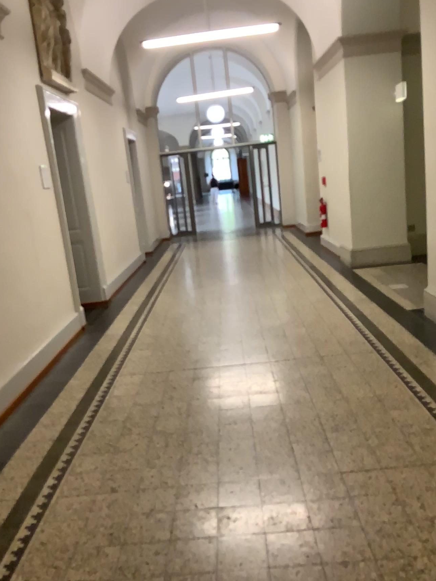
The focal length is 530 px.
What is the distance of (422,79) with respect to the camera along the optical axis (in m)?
4.42

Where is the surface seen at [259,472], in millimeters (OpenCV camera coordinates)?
(210, 913, 2689)

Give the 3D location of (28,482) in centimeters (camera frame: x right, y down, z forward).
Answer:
(-98, 100, 278)

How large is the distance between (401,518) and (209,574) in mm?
841

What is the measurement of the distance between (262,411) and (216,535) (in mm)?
1173

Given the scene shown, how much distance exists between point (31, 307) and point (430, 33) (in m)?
3.86

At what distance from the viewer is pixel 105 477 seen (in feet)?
9.12

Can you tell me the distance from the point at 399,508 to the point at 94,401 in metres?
2.20

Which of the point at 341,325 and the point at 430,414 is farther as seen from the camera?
the point at 341,325

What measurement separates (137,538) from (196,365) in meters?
2.02

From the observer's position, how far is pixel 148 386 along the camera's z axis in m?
3.93

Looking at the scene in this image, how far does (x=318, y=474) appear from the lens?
2.61 meters

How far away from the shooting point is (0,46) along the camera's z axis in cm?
420

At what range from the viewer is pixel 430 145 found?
14.3ft

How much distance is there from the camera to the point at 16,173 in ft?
14.5

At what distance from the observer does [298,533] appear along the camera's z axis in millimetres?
2220

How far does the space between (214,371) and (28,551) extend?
6.74 ft

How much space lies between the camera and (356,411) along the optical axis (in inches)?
127

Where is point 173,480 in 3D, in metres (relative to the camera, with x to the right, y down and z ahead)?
(-0.22, 0.96, 2.70)
